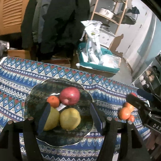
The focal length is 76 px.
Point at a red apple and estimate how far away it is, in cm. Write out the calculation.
Location: (69, 96)
Edge pixels: (58, 96), (80, 96)
Apparent size = 80 − 58 = 22 px
Physical size ≈ 7.4 cm
Depth = focal length × physical size / apparent size = 76 × 7.4 / 22 = 25.6 cm
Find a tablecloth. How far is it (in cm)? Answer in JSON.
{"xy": [8, 84], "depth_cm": 26.9}
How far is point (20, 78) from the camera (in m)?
0.302
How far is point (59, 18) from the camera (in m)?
0.312
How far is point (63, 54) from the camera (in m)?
0.771
